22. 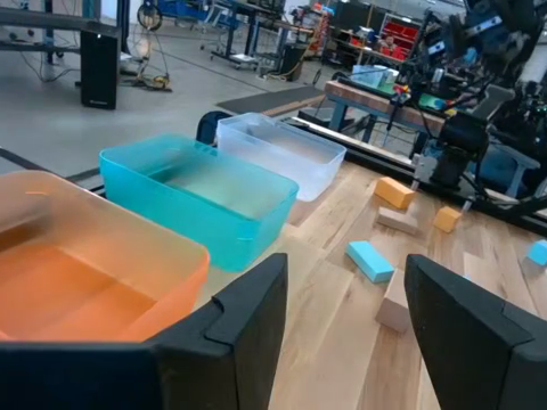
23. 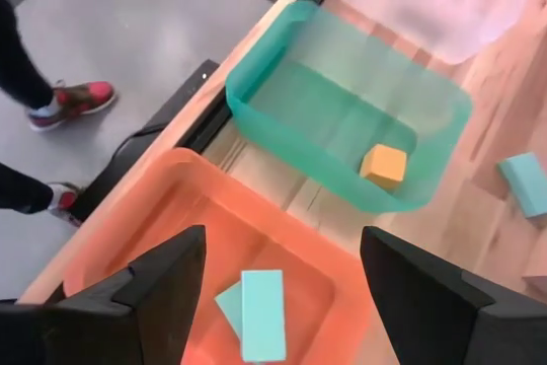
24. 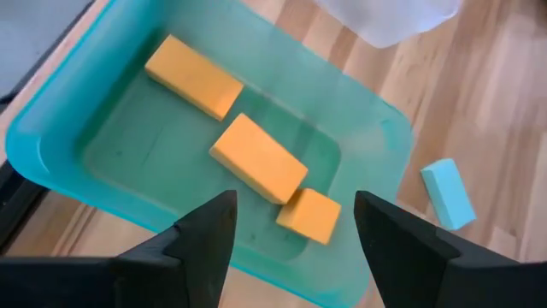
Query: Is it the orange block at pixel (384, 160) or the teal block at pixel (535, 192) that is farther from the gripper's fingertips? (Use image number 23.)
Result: The teal block
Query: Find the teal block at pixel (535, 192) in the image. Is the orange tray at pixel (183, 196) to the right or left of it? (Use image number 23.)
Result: Left
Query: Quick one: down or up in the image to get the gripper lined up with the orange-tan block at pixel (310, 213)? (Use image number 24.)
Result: Down
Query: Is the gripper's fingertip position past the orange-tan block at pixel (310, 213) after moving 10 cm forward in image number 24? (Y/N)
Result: Y
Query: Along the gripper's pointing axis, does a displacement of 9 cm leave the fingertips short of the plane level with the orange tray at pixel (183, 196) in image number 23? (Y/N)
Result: Y
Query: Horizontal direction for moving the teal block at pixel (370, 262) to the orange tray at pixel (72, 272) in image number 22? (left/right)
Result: Left
